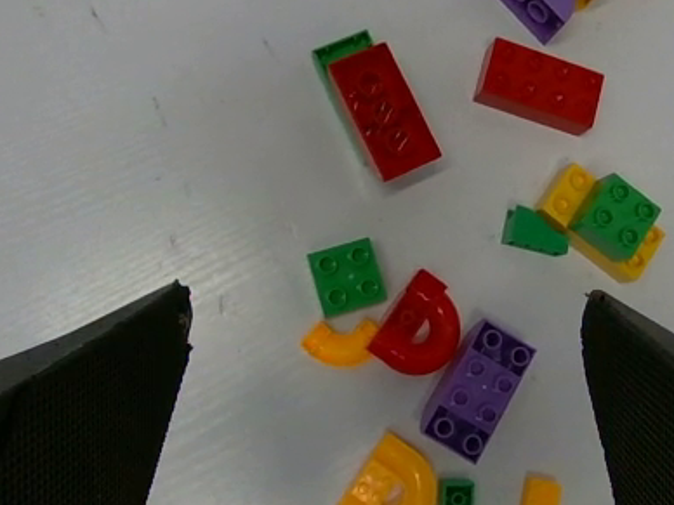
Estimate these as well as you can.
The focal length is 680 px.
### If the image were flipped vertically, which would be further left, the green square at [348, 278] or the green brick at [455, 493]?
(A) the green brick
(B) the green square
(B)

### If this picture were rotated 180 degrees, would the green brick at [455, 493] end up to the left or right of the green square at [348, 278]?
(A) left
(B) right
(A)

